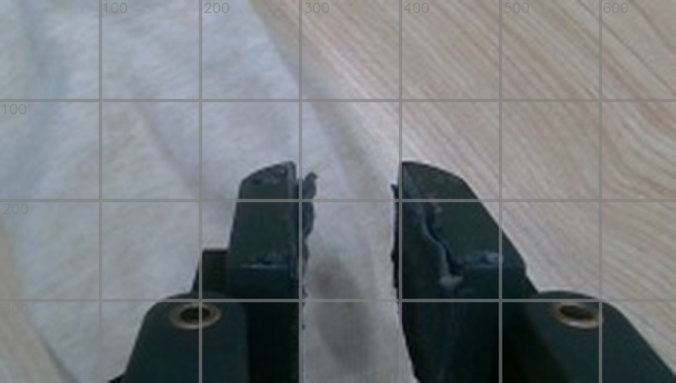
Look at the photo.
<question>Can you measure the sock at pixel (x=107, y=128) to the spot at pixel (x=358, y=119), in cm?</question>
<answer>6.3 centimeters</answer>
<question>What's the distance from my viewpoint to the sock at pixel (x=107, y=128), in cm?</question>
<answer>15.2 centimeters</answer>
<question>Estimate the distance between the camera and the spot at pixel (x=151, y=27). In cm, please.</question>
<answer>16.3 centimeters</answer>
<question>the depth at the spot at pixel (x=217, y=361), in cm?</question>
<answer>6.1 centimeters</answer>
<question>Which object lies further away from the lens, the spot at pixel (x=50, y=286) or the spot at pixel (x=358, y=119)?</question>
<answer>the spot at pixel (x=358, y=119)</answer>
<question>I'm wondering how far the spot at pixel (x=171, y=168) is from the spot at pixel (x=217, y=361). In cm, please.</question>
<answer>9.2 centimeters</answer>
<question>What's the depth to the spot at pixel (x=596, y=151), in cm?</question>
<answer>15.8 centimeters</answer>
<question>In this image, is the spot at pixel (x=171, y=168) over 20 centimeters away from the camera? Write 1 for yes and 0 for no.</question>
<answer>0</answer>
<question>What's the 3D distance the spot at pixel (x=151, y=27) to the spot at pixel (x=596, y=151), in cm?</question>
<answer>11.8 centimeters</answer>
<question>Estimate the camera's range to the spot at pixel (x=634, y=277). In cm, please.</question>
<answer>14.4 centimeters</answer>
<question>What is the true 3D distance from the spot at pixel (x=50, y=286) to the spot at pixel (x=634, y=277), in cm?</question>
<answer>13.2 centimeters</answer>
